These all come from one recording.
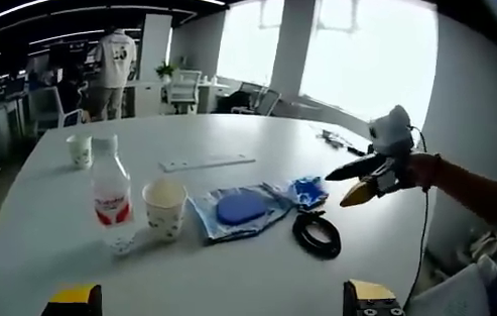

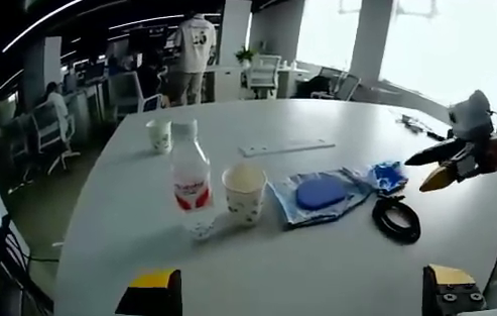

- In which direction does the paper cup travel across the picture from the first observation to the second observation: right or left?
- Right.
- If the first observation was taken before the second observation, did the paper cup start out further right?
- No.
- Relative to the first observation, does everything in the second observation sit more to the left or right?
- Right.
